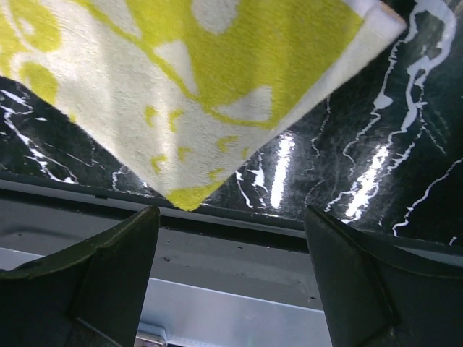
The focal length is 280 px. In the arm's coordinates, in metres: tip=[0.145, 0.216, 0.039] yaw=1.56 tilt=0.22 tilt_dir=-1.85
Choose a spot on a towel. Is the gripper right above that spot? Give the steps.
Towel: pixel (270, 63)
Spot straight below the gripper: (243, 168)
Error right in the image ≈ 0.011 m
Error up in the image ≈ 0.070 m
Image right, in the arm's axes = (cos(yaw), sin(yaw)) = (cos(1.56), sin(1.56)) = (0.011, 1.000)
Image up, in the arm's axes = (-sin(yaw), cos(yaw)) = (-1.000, 0.011)
Move = error right · image right + error up · image up = 0.011 · (0.011, 1.000) + 0.070 · (-1.000, 0.011) = (-0.070, 0.012) m
New position = tip + move = (0.145, 0.216) + (-0.070, 0.012) = (0.075, 0.228) m
Length of the move = √((-0.070)² + 0.012²) = 0.071 m
Lined up (within 0.02 m)? 0.071 ≥ 0.02, so no
